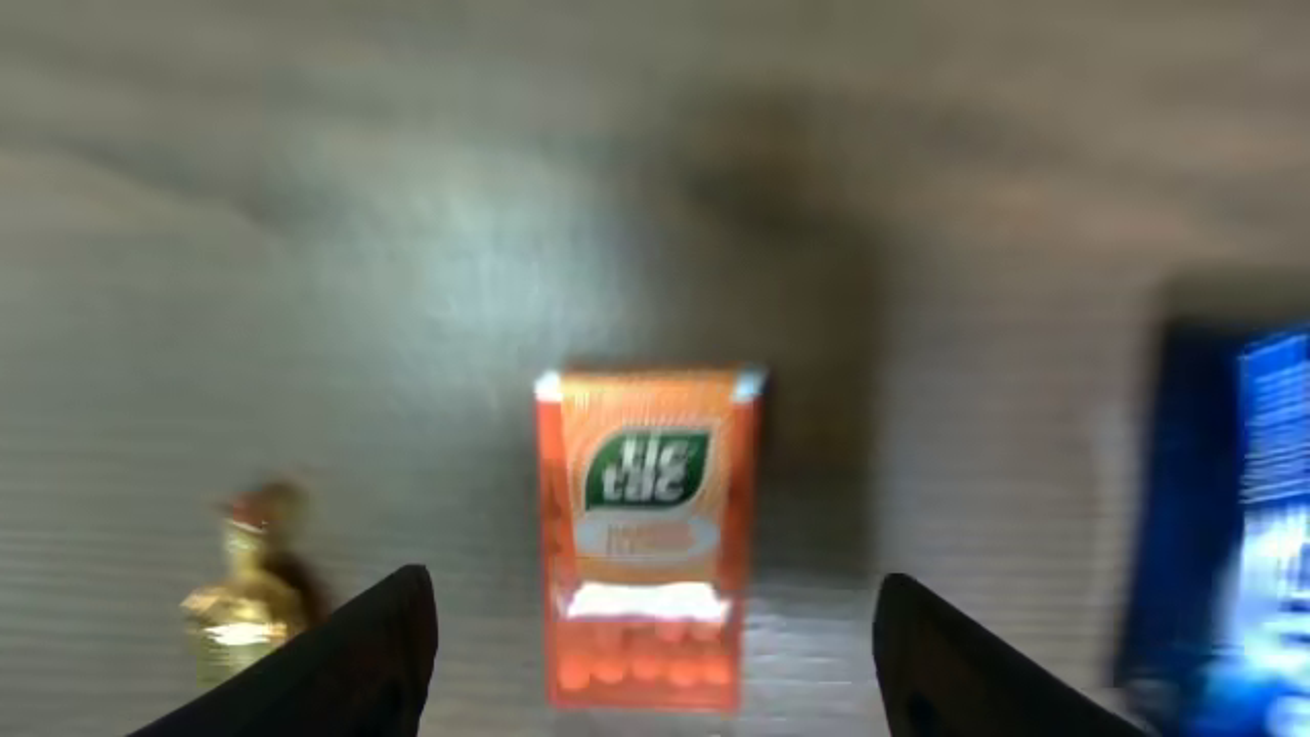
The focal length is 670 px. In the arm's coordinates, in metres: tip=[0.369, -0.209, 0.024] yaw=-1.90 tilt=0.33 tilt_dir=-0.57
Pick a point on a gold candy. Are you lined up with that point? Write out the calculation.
Gold candy: pixel (252, 602)
Spot straight below the gripper: (640, 557)
Offset right in the picture ≈ -0.074 m
Offset up in the picture ≈ -0.013 m
Picture right, in the arm's axes = (cos(yaw), sin(yaw)) = (cos(-1.90), sin(-1.90)) = (-0.323, -0.946)
Picture up, in the arm's axes = (-sin(yaw), cos(yaw)) = (0.946, -0.323)
Move = offset right × picture right + offset up × picture up = -0.074 × (-0.323, -0.946) + (-0.013) × (0.946, -0.323) = (0.012, 0.074) m
Target = tip + move = (0.369, -0.209) + (0.012, 0.074) = (0.381, -0.135) m
Distance to move = √(0.012² + 0.074²) = 0.075 m
Lined up (within 0.02 m)? 0.075 ≥ 0.02, so no
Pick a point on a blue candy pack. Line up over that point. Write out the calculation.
Blue candy pack: pixel (1229, 510)
Spot straight below the gripper: (640, 557)
Offset right in the picture ≈ 0.092 m
Offset up in the picture ≈ 0.013 m
Picture right, in the arm's axes = (cos(yaw), sin(yaw)) = (cos(-1.90), sin(-1.90)) = (-0.323, -0.946)
Picture up, in the arm's axes = (-sin(yaw), cos(yaw)) = (0.946, -0.323)
Move = offset right × picture right + offset up × picture up = 0.092 × (-0.323, -0.946) + 0.013 × (0.946, -0.323) = (-0.017, -0.091) m
Target = tip + move = (0.369, -0.209) + (-0.017, -0.091) = (0.352, -0.300) m
Distance to move = √((-0.017)² + (-0.091)²) = 0.093 m
Lined up before the move (within 0.02 m)? 0.093 ≥ 0.02, so no
